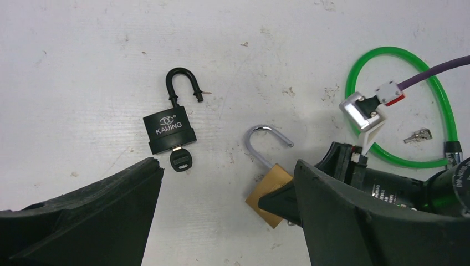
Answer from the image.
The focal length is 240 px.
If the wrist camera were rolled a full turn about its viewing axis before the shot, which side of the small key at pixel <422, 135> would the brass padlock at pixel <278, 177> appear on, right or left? left
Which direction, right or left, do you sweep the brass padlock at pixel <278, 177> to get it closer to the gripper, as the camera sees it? left
